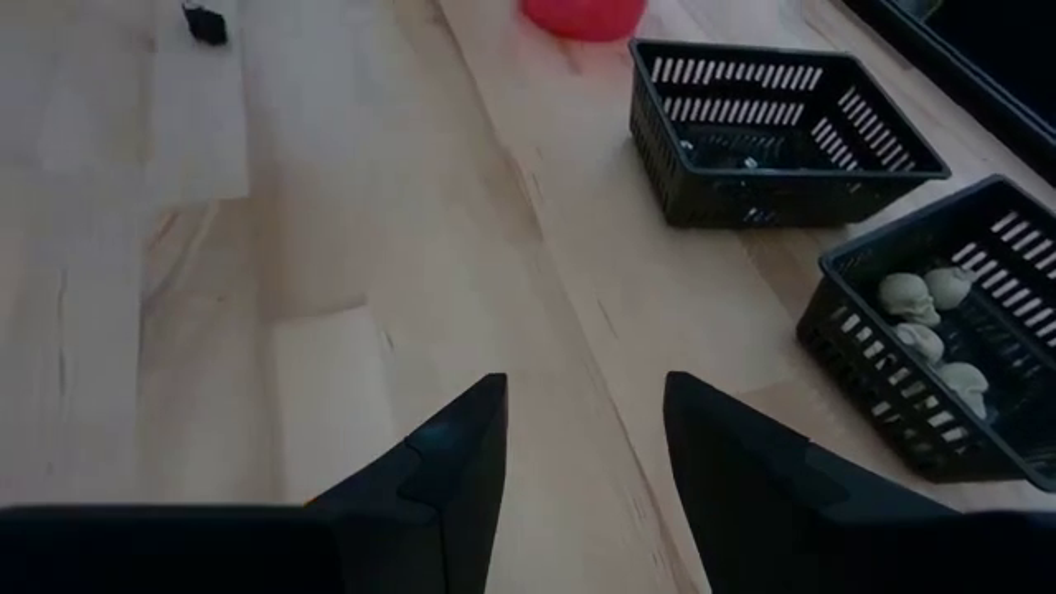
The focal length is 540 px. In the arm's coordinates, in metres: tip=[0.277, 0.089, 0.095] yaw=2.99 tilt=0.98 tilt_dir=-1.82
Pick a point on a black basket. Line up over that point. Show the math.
Black basket: pixel (779, 142)
Where the gripper would land: (519, 518)
Gap right in the image: about 0.169 m
Gap up in the image: about 0.240 m
Image right, in the arm's axes = (cos(yaw), sin(yaw)) = (cos(2.99), sin(2.99)) = (-0.989, 0.151)
Image up, in the arm's axes = (-sin(yaw), cos(yaw)) = (-0.151, -0.989)
Move = gap right * image right + gap up * image up = 0.169 * (-0.989, 0.151) + 0.240 * (-0.151, -0.989) = (-0.203, -0.212) m
Target = tip + move = (0.277, 0.089) + (-0.203, -0.212) = (0.074, -0.123) m
Distance to move = sqrt((-0.203)^2 + (-0.212)^2) = 0.294 m
Lined up to begin with (within 0.02 m)? 0.294 >= 0.02, so no
